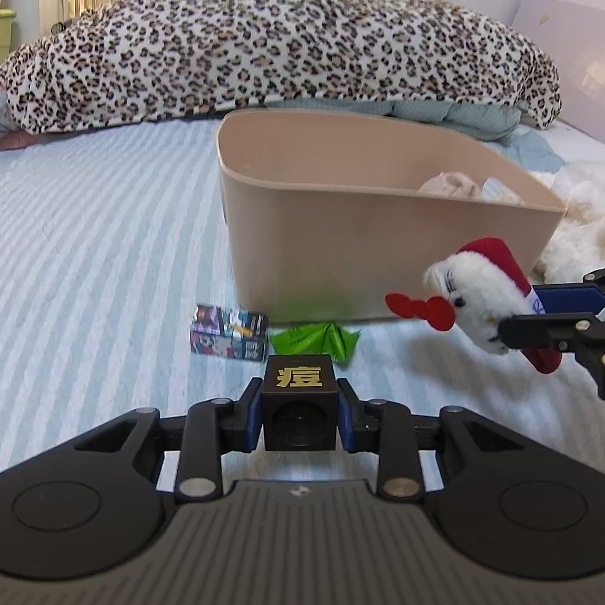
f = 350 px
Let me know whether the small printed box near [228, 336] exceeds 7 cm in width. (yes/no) No.
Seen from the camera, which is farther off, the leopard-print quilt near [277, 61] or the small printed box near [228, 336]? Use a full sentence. Between the leopard-print quilt near [277, 61] and the small printed box near [228, 336], the one lying at greater depth is the leopard-print quilt.
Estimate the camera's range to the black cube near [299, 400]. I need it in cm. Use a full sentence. The black cube near [299, 400] is at a depth of 12.5 cm.
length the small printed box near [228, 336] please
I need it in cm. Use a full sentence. In the real world, the longest dimension of the small printed box near [228, 336] is about 5.1 cm.
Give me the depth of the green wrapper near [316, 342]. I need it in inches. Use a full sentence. The range from the camera to the green wrapper near [316, 342] is 9.3 in.
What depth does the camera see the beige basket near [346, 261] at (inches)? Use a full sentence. The estimated depth of the beige basket near [346, 261] from the camera is 8.4 in.
